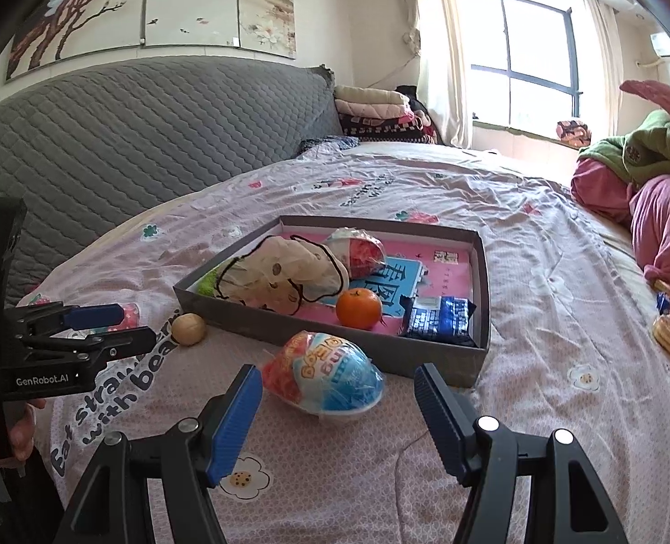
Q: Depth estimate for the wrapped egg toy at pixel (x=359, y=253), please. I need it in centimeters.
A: Close to 27.8 cm.
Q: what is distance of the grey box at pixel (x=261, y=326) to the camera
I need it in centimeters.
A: Approximately 22.6 cm.
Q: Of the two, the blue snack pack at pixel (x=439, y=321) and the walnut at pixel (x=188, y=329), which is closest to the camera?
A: The blue snack pack is closest.
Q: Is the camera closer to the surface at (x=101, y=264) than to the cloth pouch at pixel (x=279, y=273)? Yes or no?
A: No.
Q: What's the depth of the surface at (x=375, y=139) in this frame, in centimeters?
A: About 183.0 cm from the camera.
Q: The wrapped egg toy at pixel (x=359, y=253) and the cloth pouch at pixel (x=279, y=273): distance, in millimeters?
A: The distance is about 97 mm.
